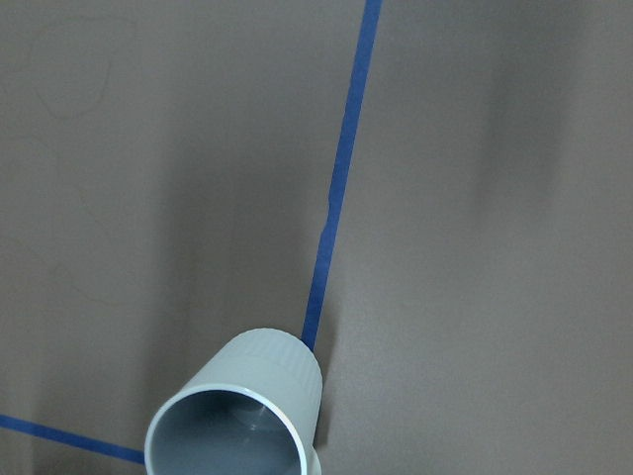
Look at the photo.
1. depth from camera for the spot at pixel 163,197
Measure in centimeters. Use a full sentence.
From the viewpoint of this photo, the spot at pixel 163,197 is 31.6 centimeters away.
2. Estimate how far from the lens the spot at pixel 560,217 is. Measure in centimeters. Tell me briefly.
The depth of the spot at pixel 560,217 is 28.6 centimeters.
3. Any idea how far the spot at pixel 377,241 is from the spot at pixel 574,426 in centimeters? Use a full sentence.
Measured point to point, the spot at pixel 377,241 and the spot at pixel 574,426 are 17.6 centimeters apart.
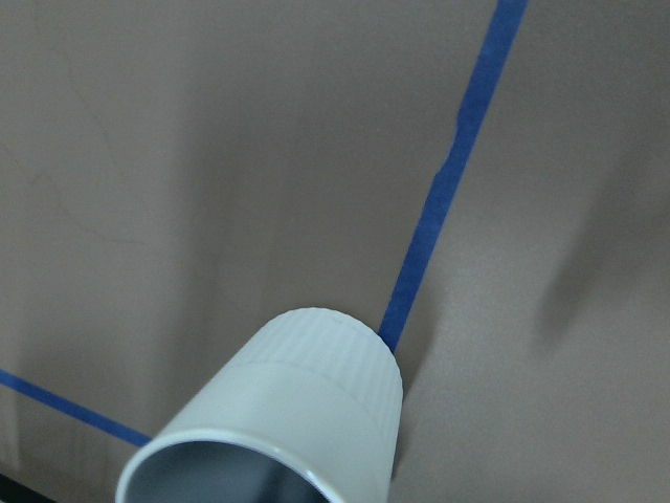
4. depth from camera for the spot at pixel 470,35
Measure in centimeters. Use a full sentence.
From the viewpoint of this photo, the spot at pixel 470,35 is 17.8 centimeters away.
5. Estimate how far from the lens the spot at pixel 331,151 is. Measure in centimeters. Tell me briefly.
The depth of the spot at pixel 331,151 is 20.2 centimeters.
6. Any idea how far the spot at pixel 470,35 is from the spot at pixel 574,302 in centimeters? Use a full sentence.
Measured point to point, the spot at pixel 470,35 and the spot at pixel 574,302 are 11.1 centimeters apart.
